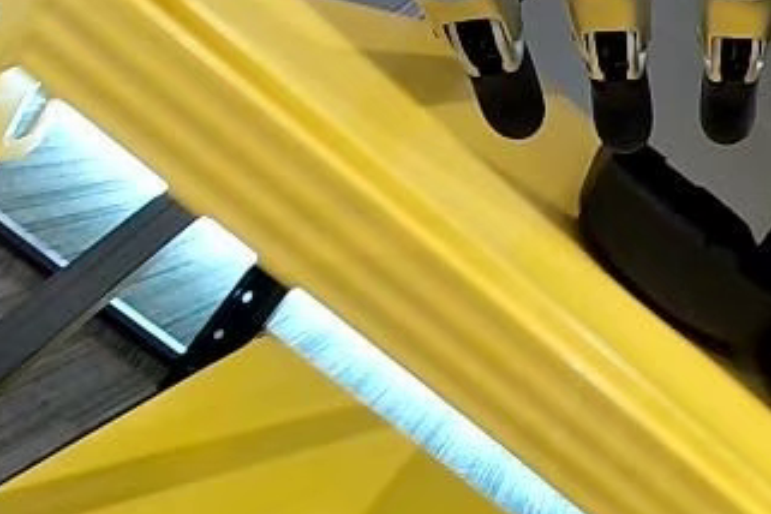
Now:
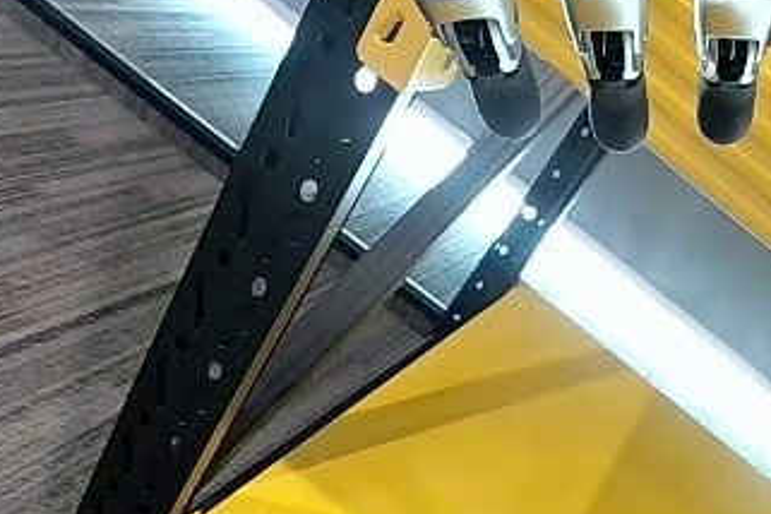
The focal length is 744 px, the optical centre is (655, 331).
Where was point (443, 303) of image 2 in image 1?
[180, 350]
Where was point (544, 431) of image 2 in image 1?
[268, 499]
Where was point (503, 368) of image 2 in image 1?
[228, 428]
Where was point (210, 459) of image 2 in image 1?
out of view
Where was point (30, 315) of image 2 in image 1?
out of view
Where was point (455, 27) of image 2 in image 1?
on the gripper
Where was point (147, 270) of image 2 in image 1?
out of view
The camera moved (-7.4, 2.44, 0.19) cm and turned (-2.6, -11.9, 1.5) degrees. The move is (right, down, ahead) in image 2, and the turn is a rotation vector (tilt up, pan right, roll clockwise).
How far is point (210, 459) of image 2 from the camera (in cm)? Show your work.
Same point in image 1: out of view, so can't triangulate
Depth ≈ 36.7 cm
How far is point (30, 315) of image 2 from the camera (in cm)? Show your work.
Same point in image 1: out of view, so can't triangulate
Depth ≈ 65.7 cm
